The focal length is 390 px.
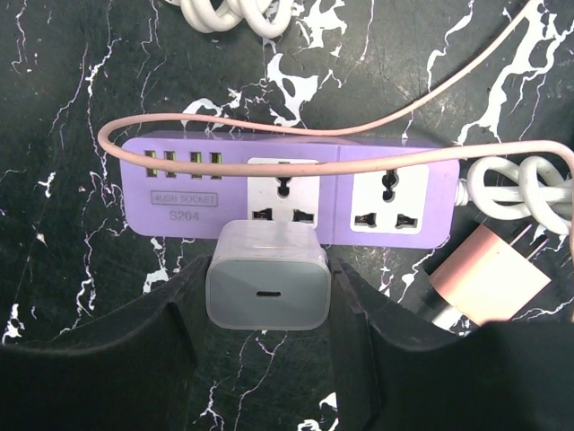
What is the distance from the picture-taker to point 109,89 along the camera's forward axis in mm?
205

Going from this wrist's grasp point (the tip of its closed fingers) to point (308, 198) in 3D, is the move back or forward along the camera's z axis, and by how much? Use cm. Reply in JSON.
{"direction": "forward", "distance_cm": 3.5}

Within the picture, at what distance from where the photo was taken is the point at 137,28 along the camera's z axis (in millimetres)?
195

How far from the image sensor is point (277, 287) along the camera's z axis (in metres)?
0.130

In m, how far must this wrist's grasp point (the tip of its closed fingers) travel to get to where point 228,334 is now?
0.115

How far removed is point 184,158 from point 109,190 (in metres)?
0.067

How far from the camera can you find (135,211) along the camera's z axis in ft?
0.624

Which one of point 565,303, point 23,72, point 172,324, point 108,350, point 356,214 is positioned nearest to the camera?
point 108,350

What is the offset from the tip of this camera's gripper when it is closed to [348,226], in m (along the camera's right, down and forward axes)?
(0.036, -0.014, 0.037)

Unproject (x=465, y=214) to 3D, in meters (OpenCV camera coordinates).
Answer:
(0.099, -0.001, 0.213)

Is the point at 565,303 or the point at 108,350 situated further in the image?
the point at 565,303

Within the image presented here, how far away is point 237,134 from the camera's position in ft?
0.646

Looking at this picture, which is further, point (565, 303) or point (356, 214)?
point (565, 303)

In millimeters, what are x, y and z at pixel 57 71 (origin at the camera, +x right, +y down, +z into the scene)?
(-120, -75, 204)

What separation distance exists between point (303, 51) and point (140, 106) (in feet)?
0.295

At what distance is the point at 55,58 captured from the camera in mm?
202

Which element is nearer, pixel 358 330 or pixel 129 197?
pixel 358 330

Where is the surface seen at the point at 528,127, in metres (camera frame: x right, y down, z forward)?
(0.124, -0.045, 0.198)

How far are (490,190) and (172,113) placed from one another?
0.548 feet

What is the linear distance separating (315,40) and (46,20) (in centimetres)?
13.6

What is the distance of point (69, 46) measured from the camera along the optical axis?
0.199 m

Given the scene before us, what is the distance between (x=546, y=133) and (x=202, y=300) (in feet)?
0.624

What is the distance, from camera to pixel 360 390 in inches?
3.10

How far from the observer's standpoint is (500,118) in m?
0.197

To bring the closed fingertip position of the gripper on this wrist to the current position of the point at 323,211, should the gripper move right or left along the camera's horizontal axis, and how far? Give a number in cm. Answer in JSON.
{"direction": "right", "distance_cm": 2.4}

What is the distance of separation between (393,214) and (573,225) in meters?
0.078

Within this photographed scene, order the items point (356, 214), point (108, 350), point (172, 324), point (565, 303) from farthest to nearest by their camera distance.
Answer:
point (565, 303)
point (356, 214)
point (172, 324)
point (108, 350)
